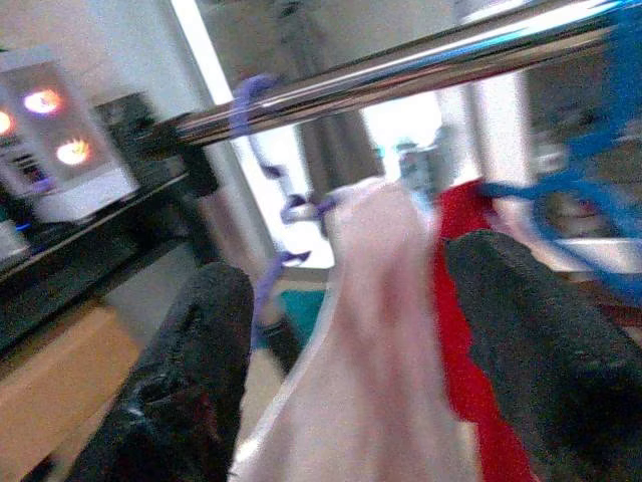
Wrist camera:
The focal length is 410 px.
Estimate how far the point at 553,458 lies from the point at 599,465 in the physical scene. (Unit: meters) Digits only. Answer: 0.008
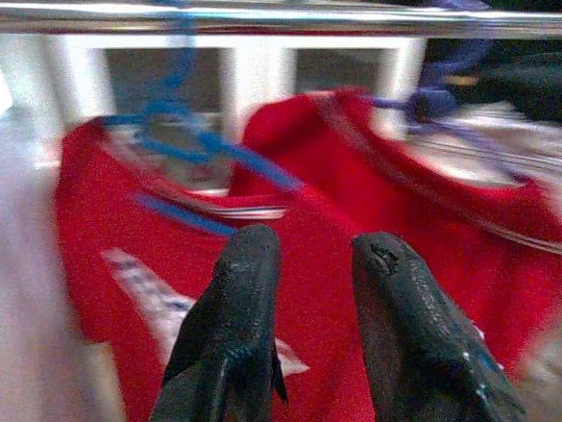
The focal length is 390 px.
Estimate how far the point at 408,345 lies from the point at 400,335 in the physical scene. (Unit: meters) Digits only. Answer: 0.003
